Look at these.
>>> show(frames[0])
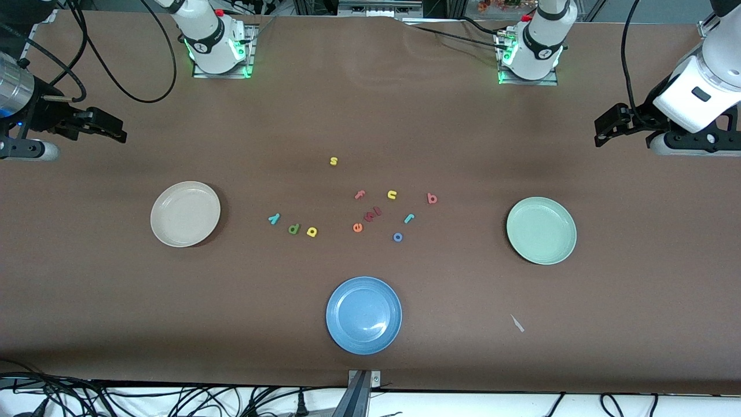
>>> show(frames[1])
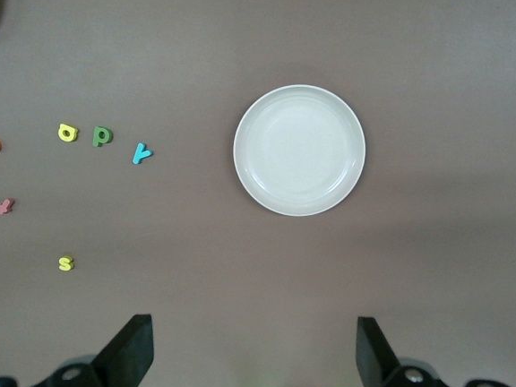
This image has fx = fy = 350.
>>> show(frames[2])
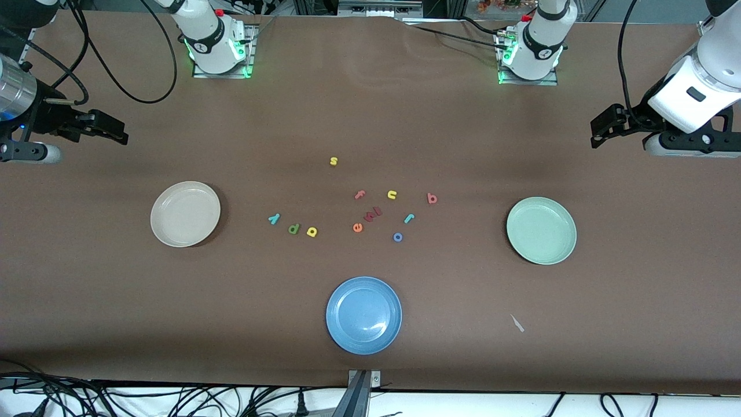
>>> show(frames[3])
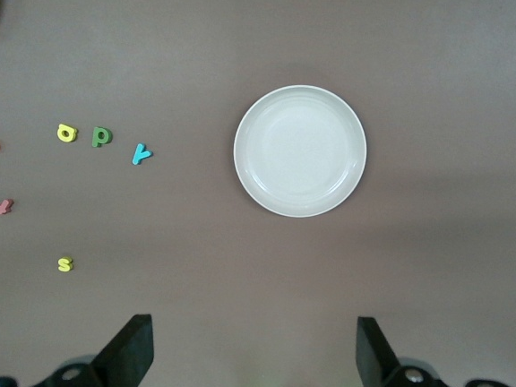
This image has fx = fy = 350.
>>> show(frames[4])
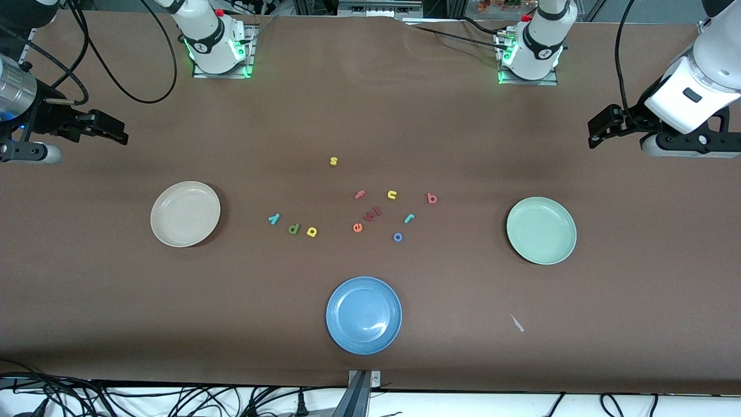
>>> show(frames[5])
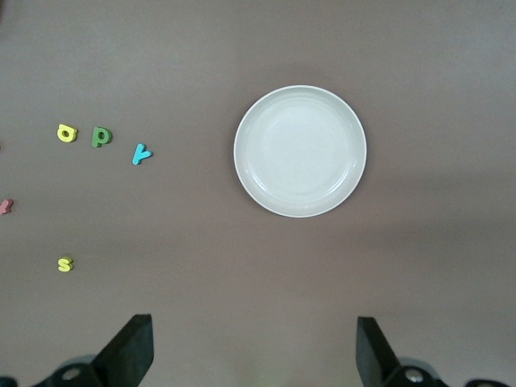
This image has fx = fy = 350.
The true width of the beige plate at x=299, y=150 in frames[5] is 7.9 in.
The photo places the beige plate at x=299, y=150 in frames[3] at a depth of 21.2 in.
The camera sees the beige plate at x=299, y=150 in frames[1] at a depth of 21.3 in.
